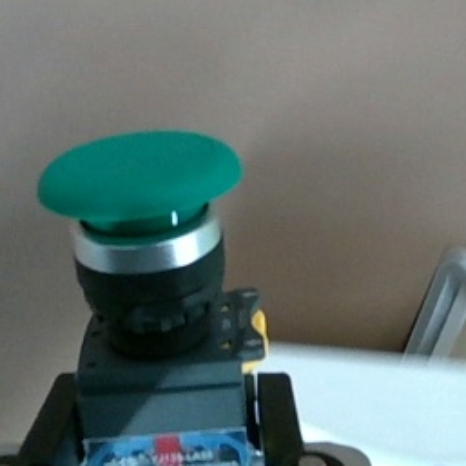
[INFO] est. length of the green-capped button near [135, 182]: 3.8 centimeters
